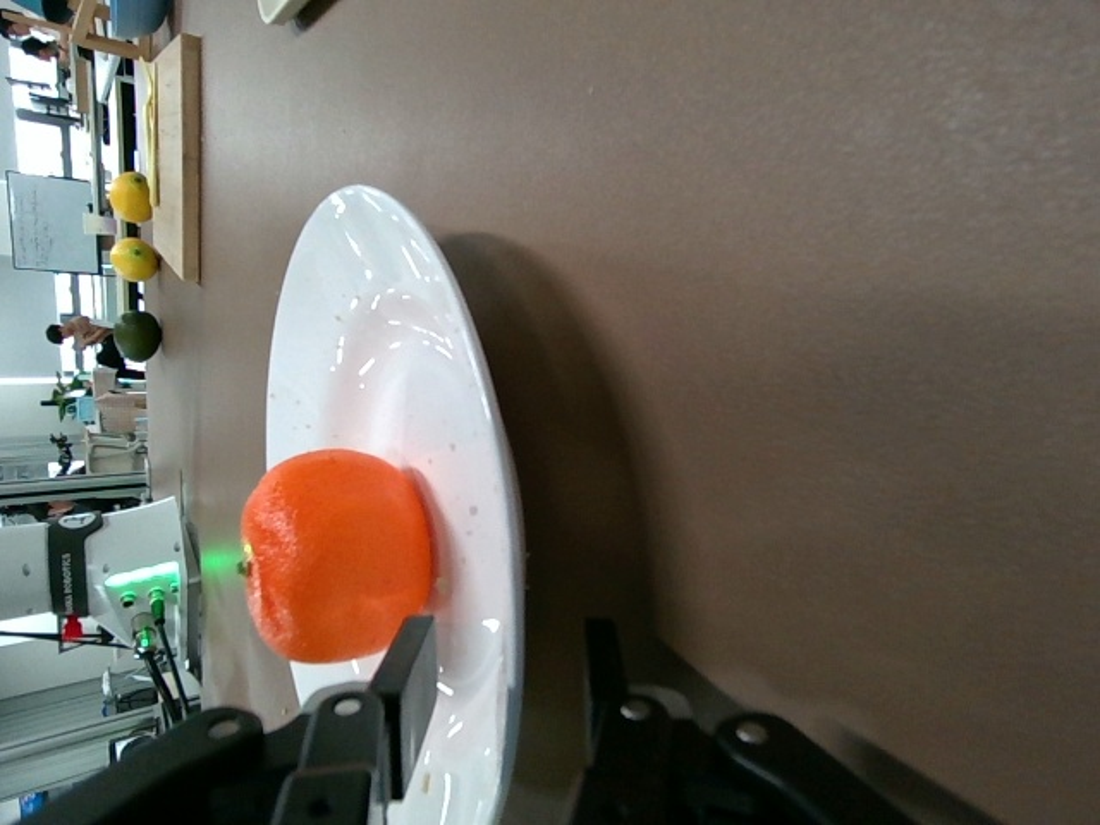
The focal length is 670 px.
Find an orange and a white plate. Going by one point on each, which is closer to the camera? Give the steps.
Orange: at (334, 523), depth ≈ 21.3 cm
White plate: at (375, 370), depth ≈ 27.0 cm
Comparison: 21.3 < 27.0
Closer: orange
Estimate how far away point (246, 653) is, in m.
0.587
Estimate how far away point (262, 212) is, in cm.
46.4
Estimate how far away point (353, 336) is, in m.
0.274
